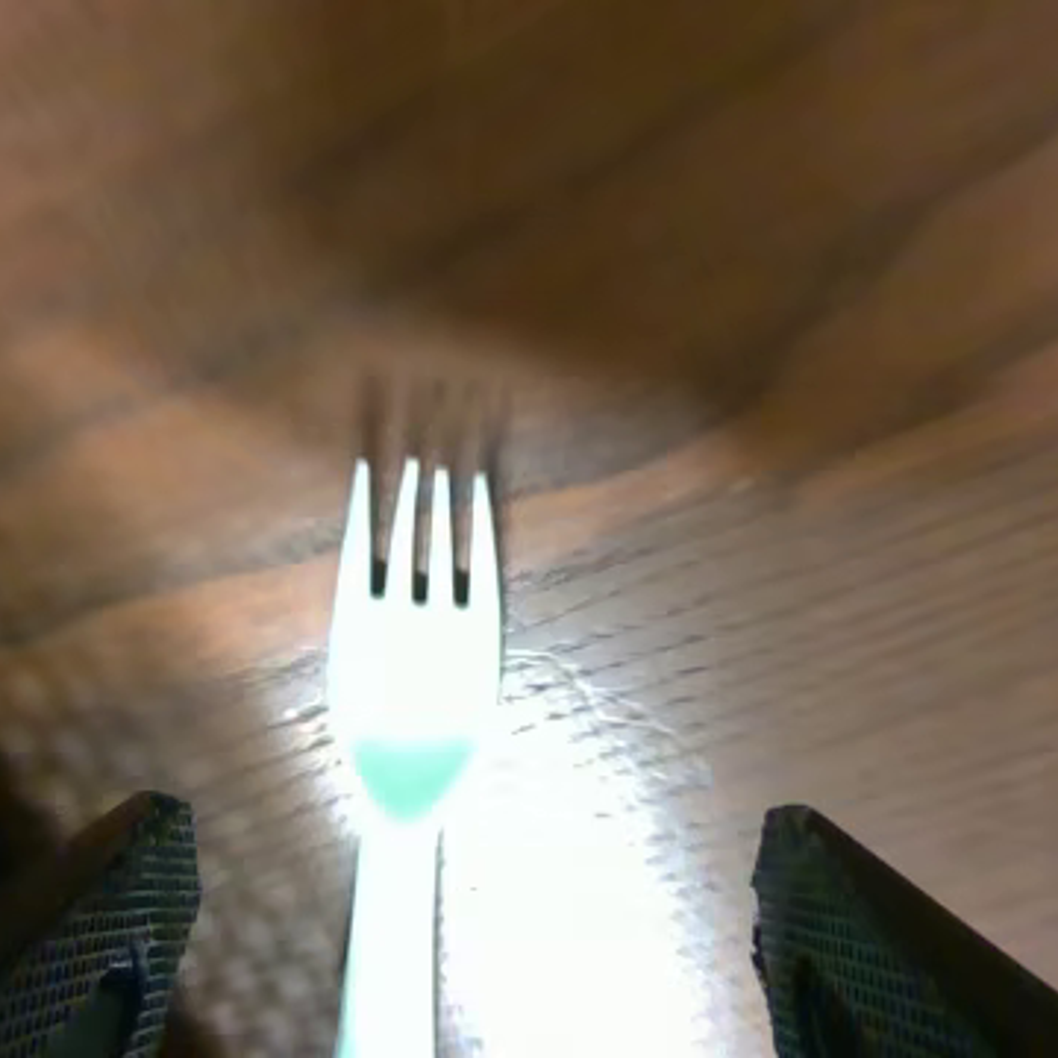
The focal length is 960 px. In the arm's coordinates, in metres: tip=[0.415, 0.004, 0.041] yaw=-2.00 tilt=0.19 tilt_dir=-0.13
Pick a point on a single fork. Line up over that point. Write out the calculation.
Single fork: at (415, 662)
Spot straight below the gripper: (490, 671)
Error right in the image ≈ -0.012 m
Error up in the image ≈ 0.001 m
Image right, in the arm's axes = (cos(yaw), sin(yaw)) = (cos(-2.00), sin(-2.00)) = (-0.416, -0.909)
Image up, in the arm's axes = (-sin(yaw), cos(yaw)) = (0.909, -0.416)
Move = error right × image right + error up × image up = -0.012 × (-0.416, -0.909) + 0.001 × (0.909, -0.416) = (0.006, 0.010) m
New position = tip + move = (0.415, 0.004) + (0.006, 0.010) = (0.421, 0.014) m
Length of the move = √(0.006² + 0.010²) = 0.012 m
Already lined up (within 0.02 m)? 0.012 < 0.02, so yes
